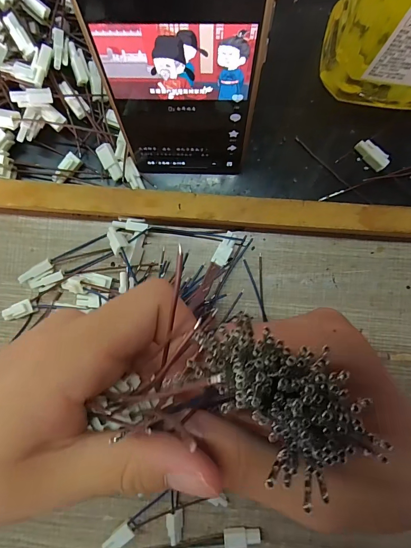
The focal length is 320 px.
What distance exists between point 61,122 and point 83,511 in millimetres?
287

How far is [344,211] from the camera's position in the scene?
220mm

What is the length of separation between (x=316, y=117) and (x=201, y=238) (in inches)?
4.98

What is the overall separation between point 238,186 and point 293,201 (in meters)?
0.045

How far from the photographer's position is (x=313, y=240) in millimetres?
237

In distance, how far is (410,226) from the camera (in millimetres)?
218

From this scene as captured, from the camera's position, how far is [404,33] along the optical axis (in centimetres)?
16.8

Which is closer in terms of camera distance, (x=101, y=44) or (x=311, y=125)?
(x=101, y=44)

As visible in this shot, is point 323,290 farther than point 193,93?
Yes

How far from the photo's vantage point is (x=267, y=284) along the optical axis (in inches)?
9.29

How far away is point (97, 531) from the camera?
236 mm

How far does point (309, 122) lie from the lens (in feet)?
0.798

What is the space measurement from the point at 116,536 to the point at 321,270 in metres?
0.240

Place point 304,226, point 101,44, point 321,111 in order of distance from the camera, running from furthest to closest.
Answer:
point 321,111 > point 304,226 > point 101,44

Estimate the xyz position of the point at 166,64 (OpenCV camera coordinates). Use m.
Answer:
(-0.018, -0.100, 0.153)

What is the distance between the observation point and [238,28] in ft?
0.445

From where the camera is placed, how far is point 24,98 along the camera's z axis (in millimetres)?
214

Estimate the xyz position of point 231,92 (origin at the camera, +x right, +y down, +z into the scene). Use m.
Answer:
(0.014, -0.095, 0.168)

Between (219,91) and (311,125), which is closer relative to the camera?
(219,91)

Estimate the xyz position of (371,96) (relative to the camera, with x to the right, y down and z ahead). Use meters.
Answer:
(0.117, -0.125, 0.227)

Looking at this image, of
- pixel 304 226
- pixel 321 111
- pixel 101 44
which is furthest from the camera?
pixel 321 111

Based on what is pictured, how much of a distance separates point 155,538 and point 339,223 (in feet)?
0.858

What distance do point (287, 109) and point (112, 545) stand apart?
342 millimetres
